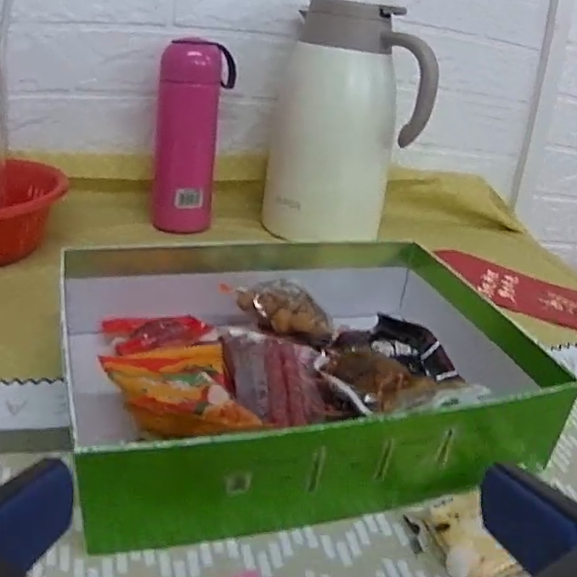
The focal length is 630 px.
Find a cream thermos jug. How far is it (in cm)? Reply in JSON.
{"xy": [332, 128], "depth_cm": 61.8}
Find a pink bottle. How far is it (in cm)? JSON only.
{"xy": [190, 63], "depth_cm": 58.7}
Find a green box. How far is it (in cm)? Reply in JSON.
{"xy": [200, 489], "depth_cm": 27.9}
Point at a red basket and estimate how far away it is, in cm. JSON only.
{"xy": [2, 235], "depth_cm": 51.4}
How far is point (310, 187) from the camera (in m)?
0.647
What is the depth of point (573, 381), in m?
0.342
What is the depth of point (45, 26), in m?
0.589
